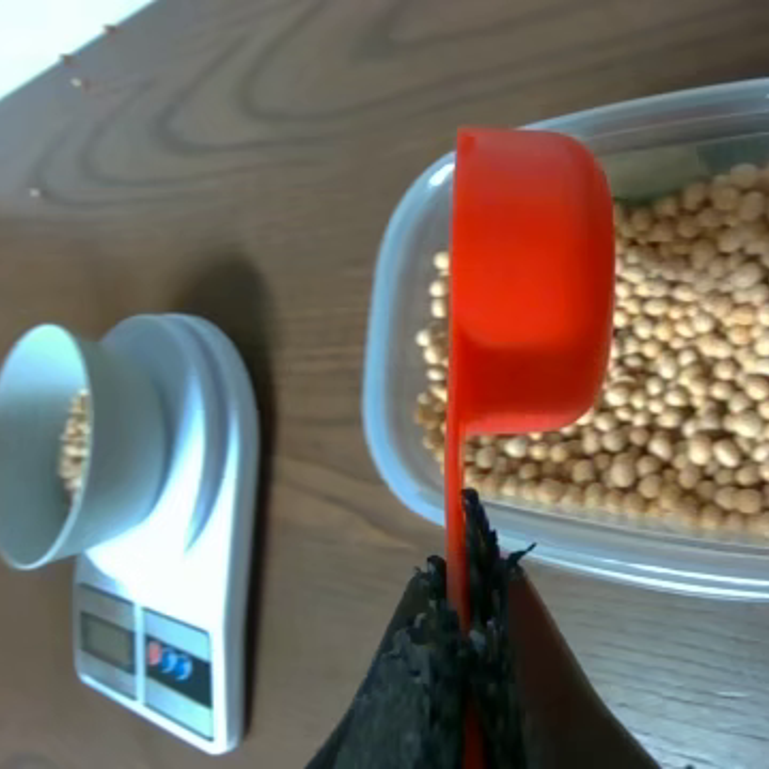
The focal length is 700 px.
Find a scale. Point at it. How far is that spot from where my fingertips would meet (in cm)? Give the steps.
Where the fingertips would meet: pixel (449, 635), depth: about 9.5 cm
Scale: pixel (161, 579), depth: about 36.7 cm
Forward = object depth - fingertip depth = 36.7 - 9.5 = 27.2 cm
Right of the fingertips: about -15.4 cm
Down from the fingertips: about 7.1 cm
Total distance = sqrt(forward^2 + right^2 + down^2) = sqrt(27.2^2 + (-15.4)^2 + 7.1^2) = 32.1 cm
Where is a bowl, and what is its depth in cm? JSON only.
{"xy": [663, 139], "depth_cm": 17.8}
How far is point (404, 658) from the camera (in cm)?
7.4
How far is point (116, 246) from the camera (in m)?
0.48
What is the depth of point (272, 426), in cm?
35.9
